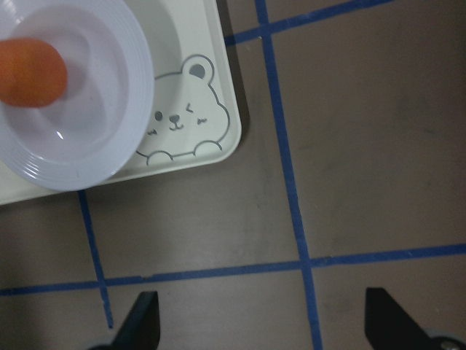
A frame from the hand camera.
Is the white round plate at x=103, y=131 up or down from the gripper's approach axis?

up

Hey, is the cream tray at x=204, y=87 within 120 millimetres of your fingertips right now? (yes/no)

no

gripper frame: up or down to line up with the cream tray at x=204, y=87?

up

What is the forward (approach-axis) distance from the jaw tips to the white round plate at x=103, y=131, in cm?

roughly 22.2 centimetres

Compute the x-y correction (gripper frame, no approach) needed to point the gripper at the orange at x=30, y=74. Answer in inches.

left: 8.2 inches / up: 5.3 inches

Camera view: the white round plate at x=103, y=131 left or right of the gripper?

left

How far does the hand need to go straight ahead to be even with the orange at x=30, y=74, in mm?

roughly 178 millimetres

